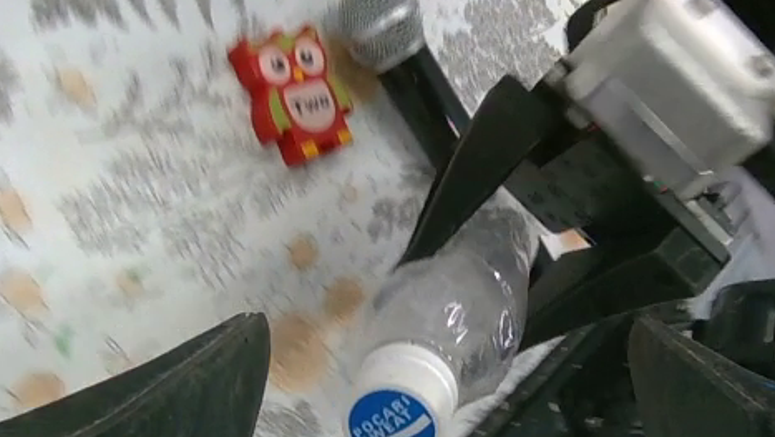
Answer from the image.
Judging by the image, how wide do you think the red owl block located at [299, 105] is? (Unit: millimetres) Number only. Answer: 50
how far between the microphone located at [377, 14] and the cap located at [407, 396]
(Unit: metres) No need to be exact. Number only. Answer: 0.25
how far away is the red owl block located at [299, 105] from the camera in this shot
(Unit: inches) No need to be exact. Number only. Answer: 14
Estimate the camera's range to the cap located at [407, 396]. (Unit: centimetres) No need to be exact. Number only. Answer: 17
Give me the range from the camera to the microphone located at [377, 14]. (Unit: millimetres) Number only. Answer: 360
